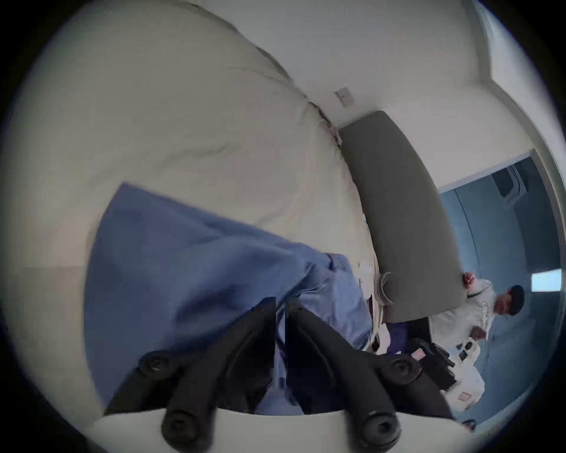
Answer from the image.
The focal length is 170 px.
Is the spot at pixel (214, 85) more in the foreground than the spot at pixel (311, 124)?
a. Yes b. No
Answer: a
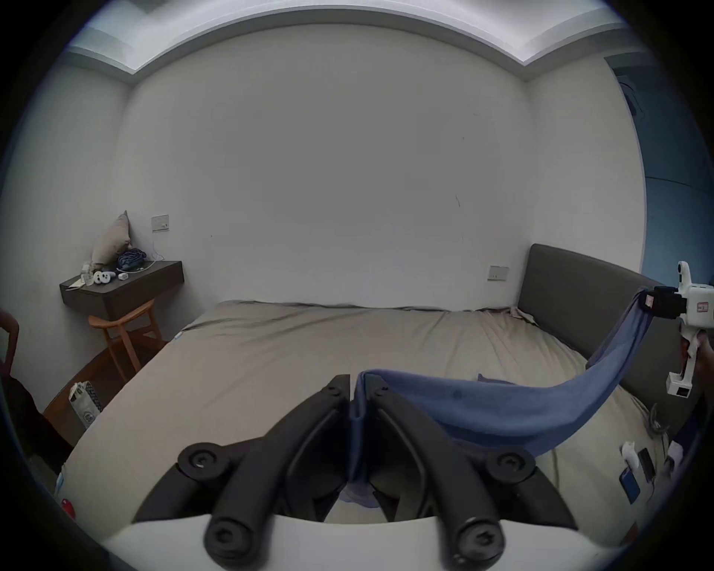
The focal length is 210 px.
Is the spot at pixel (313, 410) more in the foreground than the spot at pixel (195, 226)?
a. No b. Yes
Answer: b
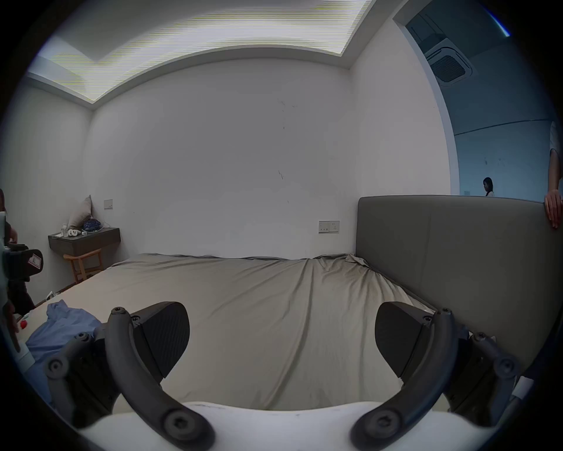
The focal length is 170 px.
Is the spot at pixel (276, 368) more in the foreground than the spot at pixel (326, 329)?
a. Yes b. No
Answer: a
